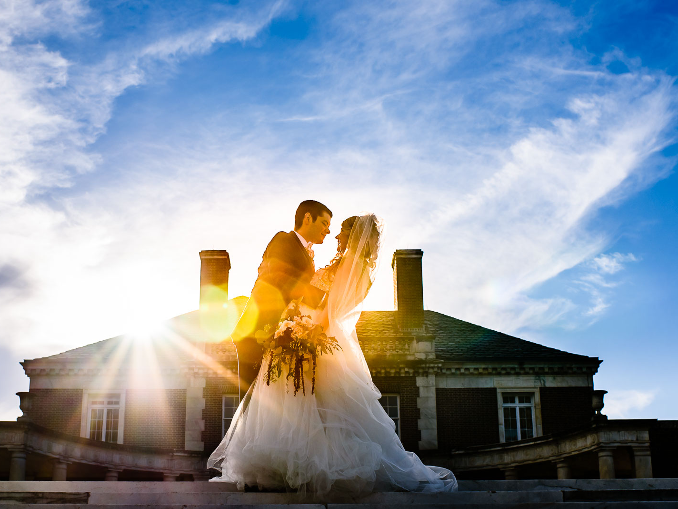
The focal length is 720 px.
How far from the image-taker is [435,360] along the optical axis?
25063 mm

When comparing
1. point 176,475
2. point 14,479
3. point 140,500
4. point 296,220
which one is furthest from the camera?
point 176,475

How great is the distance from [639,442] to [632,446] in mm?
203

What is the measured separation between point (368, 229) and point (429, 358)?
63.4 ft

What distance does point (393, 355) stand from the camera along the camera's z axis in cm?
2527

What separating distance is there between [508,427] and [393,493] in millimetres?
20795

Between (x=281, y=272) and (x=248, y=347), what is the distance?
0.72 m

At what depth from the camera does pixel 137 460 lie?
20228mm

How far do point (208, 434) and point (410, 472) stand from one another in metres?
19.9

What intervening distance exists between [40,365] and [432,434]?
1382 centimetres

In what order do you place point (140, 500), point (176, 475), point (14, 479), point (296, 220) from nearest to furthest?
point (140, 500)
point (296, 220)
point (14, 479)
point (176, 475)

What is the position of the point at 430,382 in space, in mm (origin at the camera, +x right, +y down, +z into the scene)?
(3184, 4469, 25092)

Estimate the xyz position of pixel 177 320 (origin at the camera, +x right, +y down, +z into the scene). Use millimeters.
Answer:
(-6467, 2651, 28737)

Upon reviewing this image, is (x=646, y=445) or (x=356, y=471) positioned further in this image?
(x=646, y=445)

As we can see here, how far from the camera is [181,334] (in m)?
27.2

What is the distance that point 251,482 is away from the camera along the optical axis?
573 centimetres

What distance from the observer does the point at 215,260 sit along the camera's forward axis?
27286 mm

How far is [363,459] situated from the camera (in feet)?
18.1

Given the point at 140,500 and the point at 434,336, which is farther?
the point at 434,336

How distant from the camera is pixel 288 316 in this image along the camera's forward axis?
614 centimetres

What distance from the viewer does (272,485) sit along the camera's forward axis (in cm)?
564

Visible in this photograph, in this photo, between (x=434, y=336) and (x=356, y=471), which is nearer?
(x=356, y=471)

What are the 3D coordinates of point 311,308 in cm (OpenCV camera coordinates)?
(-24, 48, 633)
